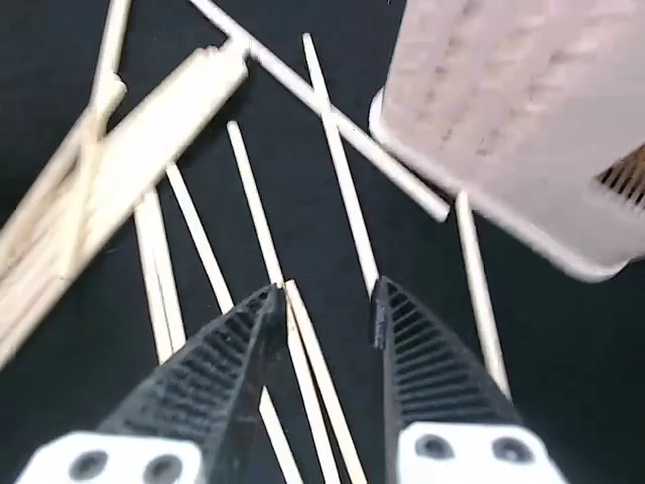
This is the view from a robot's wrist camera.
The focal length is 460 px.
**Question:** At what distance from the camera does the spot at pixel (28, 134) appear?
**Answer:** approx. 22.8 centimeters

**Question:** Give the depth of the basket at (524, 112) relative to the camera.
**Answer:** approx. 16.0 centimeters

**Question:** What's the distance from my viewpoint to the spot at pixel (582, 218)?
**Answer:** approx. 18.8 centimeters

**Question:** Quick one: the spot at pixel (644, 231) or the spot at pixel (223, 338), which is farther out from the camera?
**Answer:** the spot at pixel (644, 231)

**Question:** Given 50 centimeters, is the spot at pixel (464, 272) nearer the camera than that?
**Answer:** yes

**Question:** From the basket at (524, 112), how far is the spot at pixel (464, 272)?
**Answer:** approx. 8.4 centimeters

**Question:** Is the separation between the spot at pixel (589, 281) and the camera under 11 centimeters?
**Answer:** no

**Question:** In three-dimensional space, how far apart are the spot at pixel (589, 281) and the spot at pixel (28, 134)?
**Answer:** approx. 28.2 centimeters

